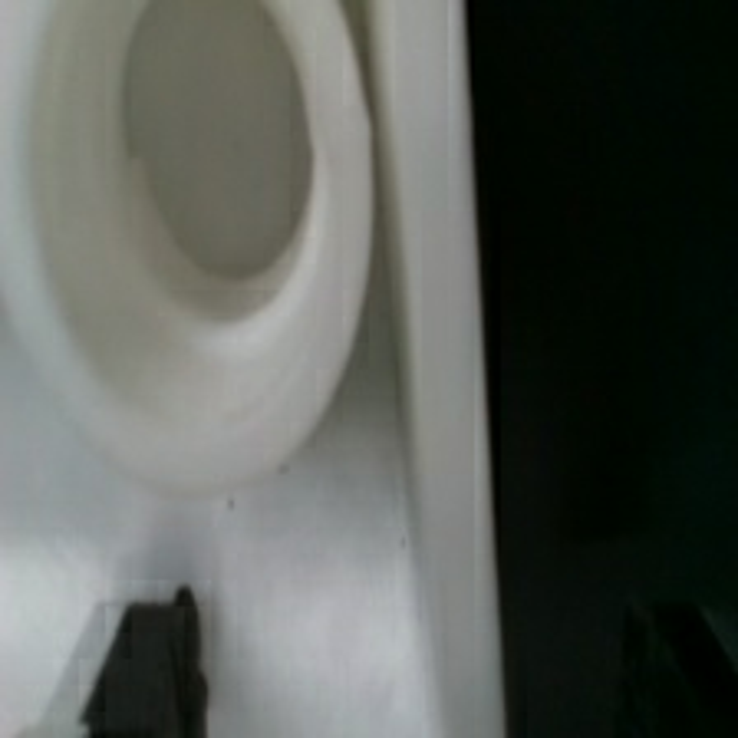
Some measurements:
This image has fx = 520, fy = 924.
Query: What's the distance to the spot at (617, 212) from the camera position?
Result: 8.0 cm.
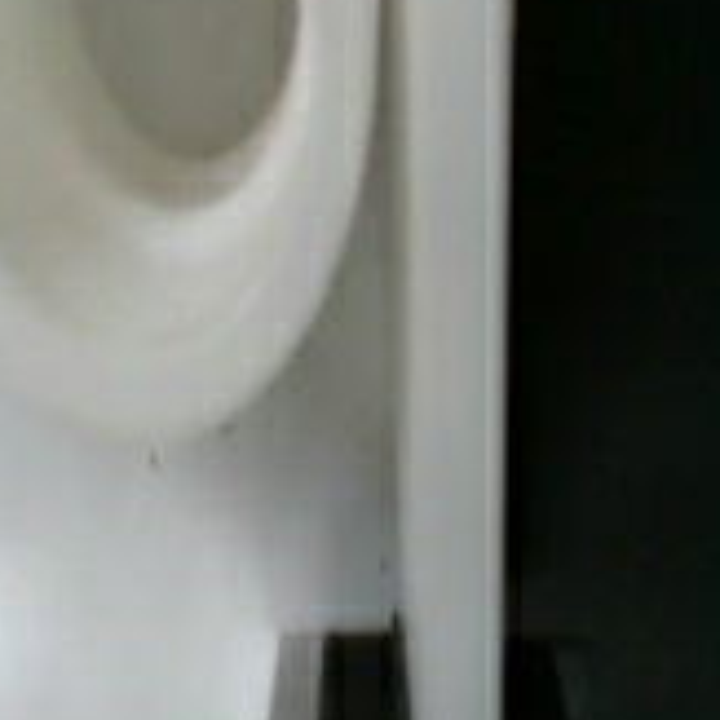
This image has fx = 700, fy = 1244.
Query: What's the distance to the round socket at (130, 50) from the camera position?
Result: 6.7 cm.
